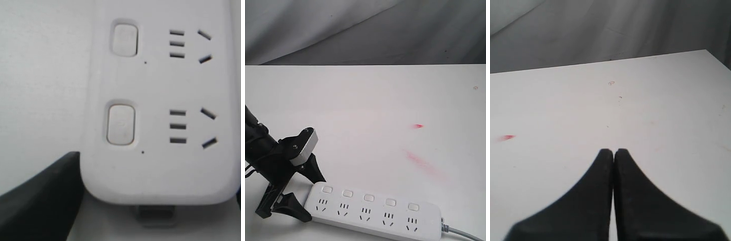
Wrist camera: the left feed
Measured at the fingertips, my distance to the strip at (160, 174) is 3 cm.
